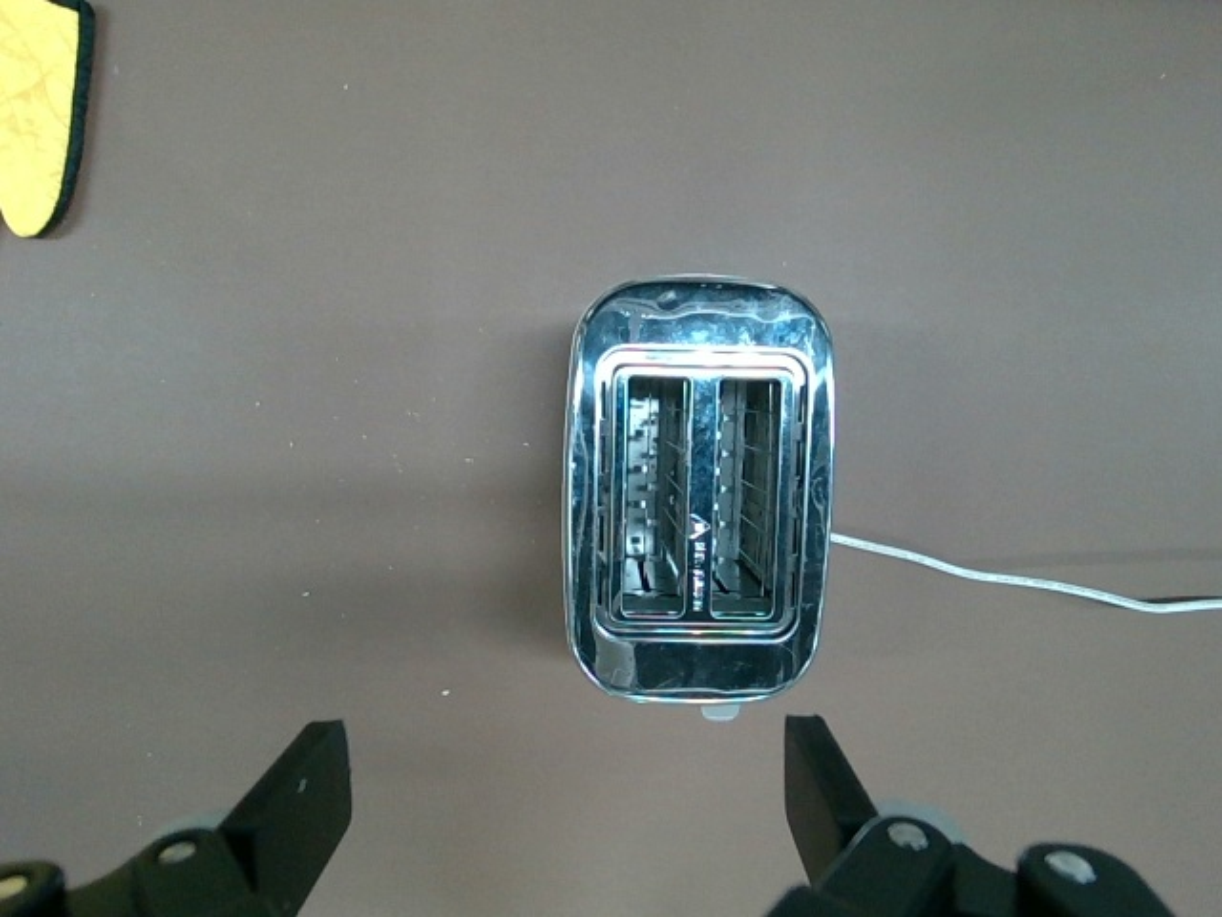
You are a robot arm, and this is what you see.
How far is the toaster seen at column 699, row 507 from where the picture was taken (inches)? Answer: 16.8 inches
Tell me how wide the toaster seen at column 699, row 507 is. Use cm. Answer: 15.5 centimetres
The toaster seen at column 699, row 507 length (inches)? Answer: 9.7 inches
